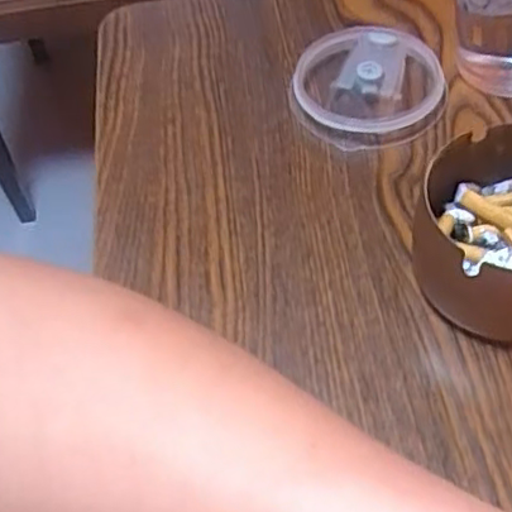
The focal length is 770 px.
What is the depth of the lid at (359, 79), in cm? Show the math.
Edge pixels: (290, 85), (447, 85)
Actual size ≈ 8.5 cm
Apparent size = 447 - 290 = 157 px
Distance from the camera = focal length × actual size / apparent size = 770 × 8.5 / 157 = 41.7 cm
